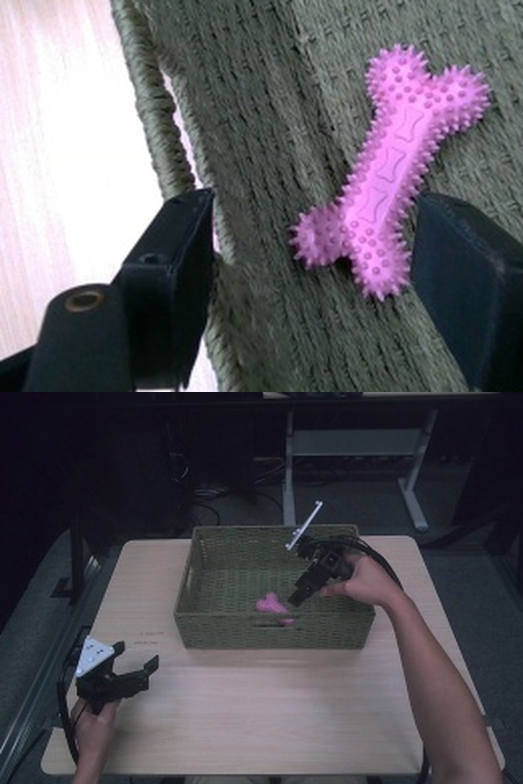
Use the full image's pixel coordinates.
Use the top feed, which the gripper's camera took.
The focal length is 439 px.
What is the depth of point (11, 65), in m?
0.285
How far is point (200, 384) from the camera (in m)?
0.233
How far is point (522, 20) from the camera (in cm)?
22.8
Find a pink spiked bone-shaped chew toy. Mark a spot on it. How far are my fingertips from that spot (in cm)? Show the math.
Where the fingertips would meet: at (305, 214), depth ≈ 11.2 cm
Pink spiked bone-shaped chew toy: at (395, 184), depth ≈ 19.9 cm
Ahead = object depth − fingertip depth = 19.9 − 11.2 = 8.7 cm
Right of the fingertips ≈ 4.8 cm
Down from the fingertips ≈ -0.9 cm
Straight-line distance = √(ahead² + right² + down²) = √(8.7² + 4.8² + (-0.9)²) = 10.0 cm
